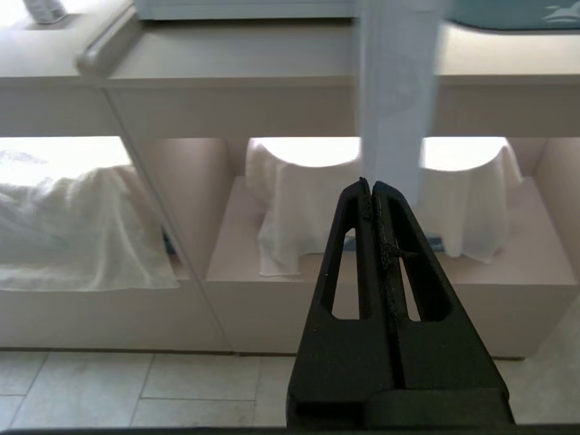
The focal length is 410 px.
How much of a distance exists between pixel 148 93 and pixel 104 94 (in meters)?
0.064

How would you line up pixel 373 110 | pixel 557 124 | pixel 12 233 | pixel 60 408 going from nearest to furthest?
1. pixel 373 110
2. pixel 557 124
3. pixel 12 233
4. pixel 60 408

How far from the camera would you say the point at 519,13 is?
0.548 m

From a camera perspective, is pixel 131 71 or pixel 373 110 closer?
pixel 373 110

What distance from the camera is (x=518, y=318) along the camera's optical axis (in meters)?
0.937

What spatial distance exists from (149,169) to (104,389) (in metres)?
0.815

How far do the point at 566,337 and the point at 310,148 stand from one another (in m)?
0.972

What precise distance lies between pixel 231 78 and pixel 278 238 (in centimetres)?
42.7

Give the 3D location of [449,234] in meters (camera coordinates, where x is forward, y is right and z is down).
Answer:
(0.808, 0.324, 0.034)

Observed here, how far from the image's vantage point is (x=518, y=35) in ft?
1.808

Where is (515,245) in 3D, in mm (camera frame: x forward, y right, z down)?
(896, 518, 65)

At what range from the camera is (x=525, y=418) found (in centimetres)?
101.4

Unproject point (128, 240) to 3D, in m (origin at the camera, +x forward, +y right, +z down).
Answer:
(0.921, -0.338, 0.048)

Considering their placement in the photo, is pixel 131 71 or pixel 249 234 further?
pixel 249 234

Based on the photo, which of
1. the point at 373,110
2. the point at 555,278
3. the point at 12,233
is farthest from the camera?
the point at 12,233

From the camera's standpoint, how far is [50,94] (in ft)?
1.973

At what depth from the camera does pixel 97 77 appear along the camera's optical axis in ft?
1.866

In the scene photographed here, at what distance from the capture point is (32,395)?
124.3 cm

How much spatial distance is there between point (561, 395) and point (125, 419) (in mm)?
1178

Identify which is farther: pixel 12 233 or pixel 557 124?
pixel 12 233

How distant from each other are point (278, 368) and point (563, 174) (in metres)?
0.896

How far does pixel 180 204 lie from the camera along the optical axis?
81.1cm

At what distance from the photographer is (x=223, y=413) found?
113.4 centimetres
